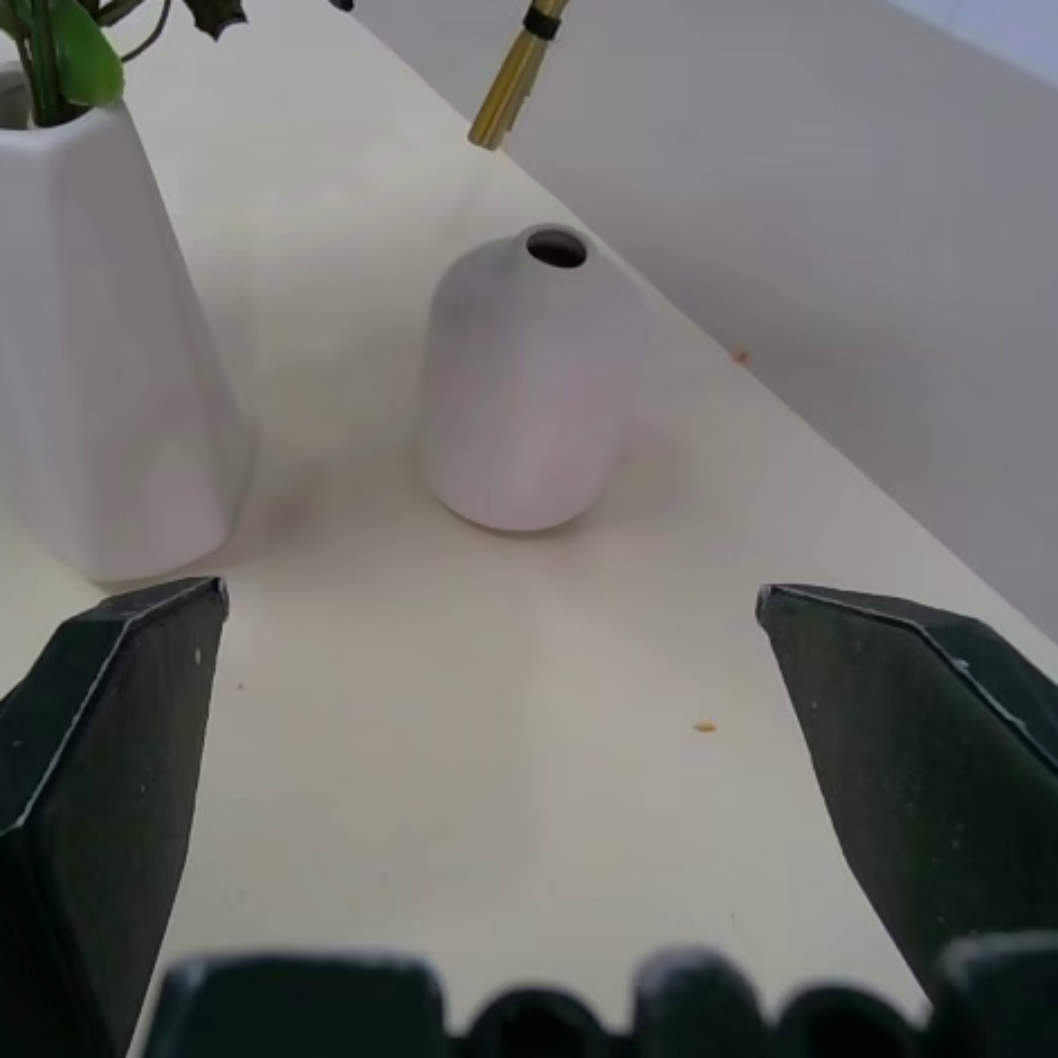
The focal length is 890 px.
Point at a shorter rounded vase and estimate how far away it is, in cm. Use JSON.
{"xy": [531, 382], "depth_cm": 26.8}
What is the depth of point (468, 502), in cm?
30.7
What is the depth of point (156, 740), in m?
0.079
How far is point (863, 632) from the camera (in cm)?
8.2
